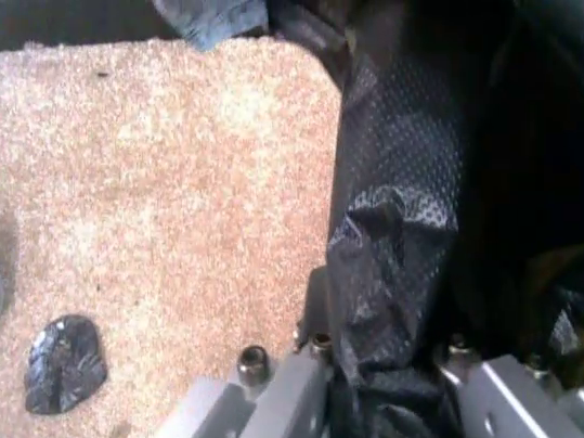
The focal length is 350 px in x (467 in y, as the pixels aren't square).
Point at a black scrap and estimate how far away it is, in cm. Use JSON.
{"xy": [65, 363], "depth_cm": 29.2}
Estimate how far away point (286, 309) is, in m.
0.306
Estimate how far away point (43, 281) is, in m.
0.303
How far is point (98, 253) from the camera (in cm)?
30.8
